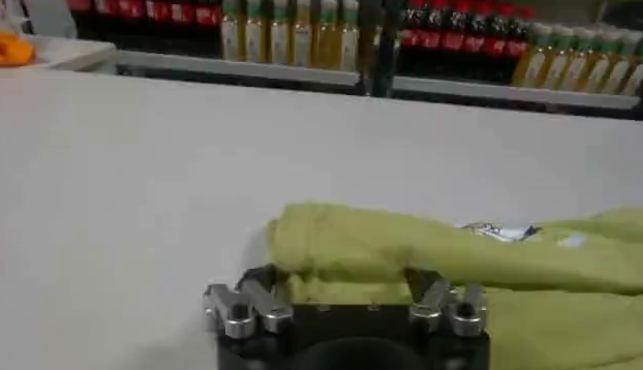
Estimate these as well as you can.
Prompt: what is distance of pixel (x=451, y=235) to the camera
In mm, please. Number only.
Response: 257

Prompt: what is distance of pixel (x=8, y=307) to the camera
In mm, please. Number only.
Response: 184

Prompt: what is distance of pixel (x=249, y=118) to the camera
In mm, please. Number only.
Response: 467

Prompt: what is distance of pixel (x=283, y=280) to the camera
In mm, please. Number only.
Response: 227

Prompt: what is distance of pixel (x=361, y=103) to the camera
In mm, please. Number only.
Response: 576

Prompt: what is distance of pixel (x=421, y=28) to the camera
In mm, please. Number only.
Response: 1053

